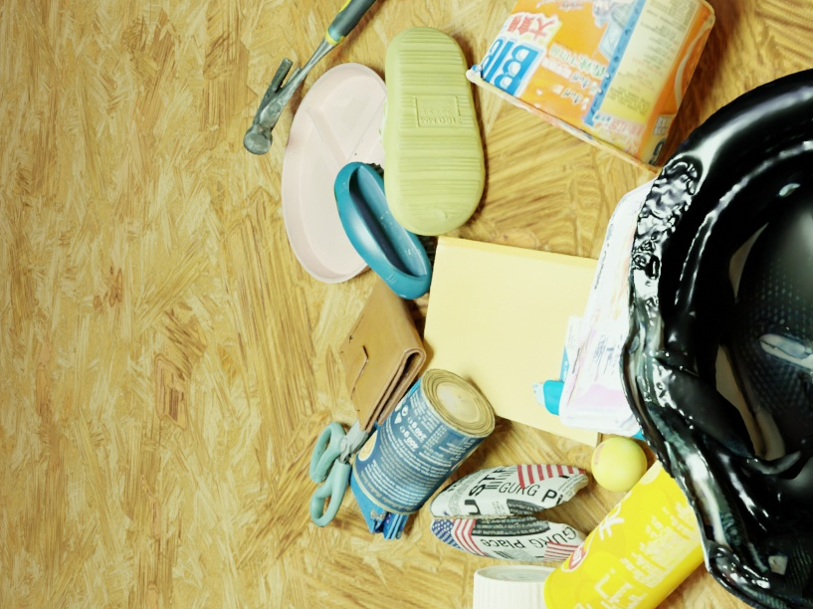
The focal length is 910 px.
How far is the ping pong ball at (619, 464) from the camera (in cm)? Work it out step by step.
Edges: (590, 464), (647, 464)
Real span ≈ 4.2 cm
Span in the image = 647 − 590 = 57 px
Depth = focal length × real span / span in the image = 910 × 4.2 / 57 = 67.1 cm
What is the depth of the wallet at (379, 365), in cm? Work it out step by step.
Edges: (380, 280), (369, 431)
Real span ≈ 14.6 cm
Span in the image = √((380 − 369)² + (431 − 280)²) = 151 px
Depth = focal length × real span / span in the image = 910 × 14.6 / 151 = 88.0 cm
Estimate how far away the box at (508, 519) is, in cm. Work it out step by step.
Edges: (431, 531), (581, 531)
Real span ≈ 12.4 cm
Span in the image = 581 − 431 = 150 px
Depth = focal length × real span / span in the image = 910 × 12.4 / 150 = 75.2 cm
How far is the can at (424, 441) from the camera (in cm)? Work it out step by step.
Edges: (474, 385), (368, 496)
Real span ≈ 13.1 cm
Span in the image = √((474 − 368)² + (496 − 385)²) = 153 px
Depth = focal length × real span / span in the image = 910 × 13.1 / 153 = 77.9 cm
